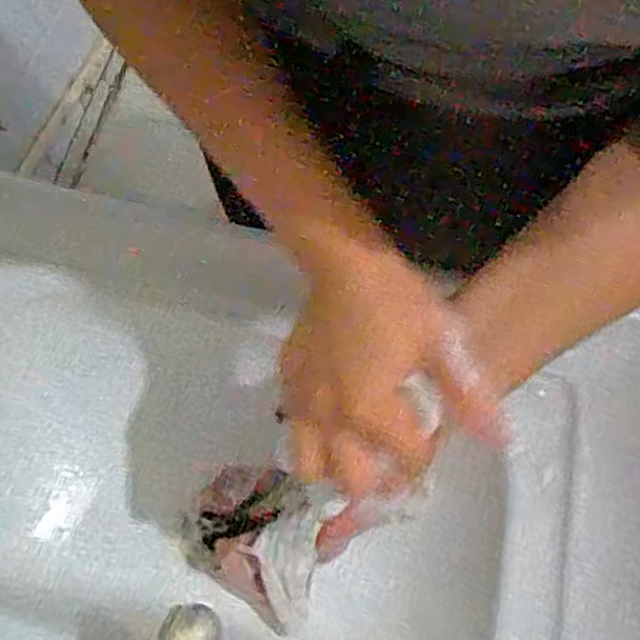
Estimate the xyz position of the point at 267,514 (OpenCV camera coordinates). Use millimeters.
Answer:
(-39, 140, 568)

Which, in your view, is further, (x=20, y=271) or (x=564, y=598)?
(x=20, y=271)

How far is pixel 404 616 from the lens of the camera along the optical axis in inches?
20.50

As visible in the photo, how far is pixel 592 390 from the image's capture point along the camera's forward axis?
0.50 m

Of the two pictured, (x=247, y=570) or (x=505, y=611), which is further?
(x=247, y=570)

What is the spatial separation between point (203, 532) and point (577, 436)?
11.35 inches

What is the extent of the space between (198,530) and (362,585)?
13.2 cm

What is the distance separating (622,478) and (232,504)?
28.4 centimetres

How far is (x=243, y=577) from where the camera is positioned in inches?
22.35

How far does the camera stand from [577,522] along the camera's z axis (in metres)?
0.49

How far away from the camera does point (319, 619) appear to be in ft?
1.79

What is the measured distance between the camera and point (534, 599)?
48.5 centimetres

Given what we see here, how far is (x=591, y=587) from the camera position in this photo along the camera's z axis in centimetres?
47.9

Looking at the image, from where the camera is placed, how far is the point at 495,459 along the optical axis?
20.78 inches

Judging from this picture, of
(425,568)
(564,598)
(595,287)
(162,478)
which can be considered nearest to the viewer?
(595,287)

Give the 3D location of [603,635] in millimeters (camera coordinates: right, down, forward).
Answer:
(171, 184, 470)

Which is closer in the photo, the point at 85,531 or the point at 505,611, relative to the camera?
the point at 505,611

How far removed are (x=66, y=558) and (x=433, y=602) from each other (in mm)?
264

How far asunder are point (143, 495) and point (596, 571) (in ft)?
1.08

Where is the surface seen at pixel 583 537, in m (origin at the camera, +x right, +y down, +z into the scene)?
(0.169, 0.134, 0.487)

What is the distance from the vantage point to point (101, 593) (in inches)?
21.91

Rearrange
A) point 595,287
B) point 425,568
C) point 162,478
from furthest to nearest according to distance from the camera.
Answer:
1. point 162,478
2. point 425,568
3. point 595,287

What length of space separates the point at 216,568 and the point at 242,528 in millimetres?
34
